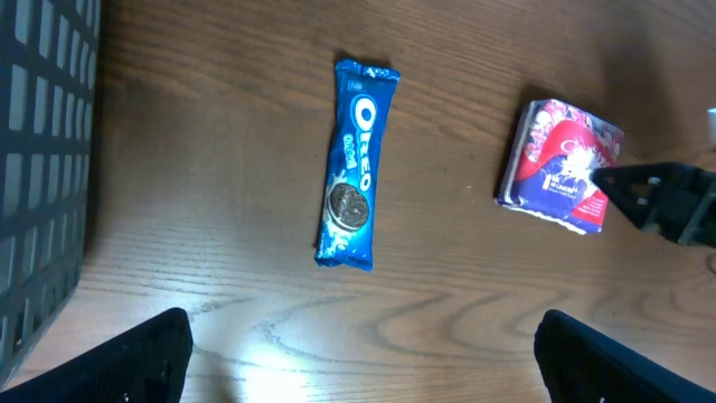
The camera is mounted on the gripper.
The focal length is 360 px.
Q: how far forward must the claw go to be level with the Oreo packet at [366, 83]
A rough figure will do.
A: Around 0.29 meters forward.
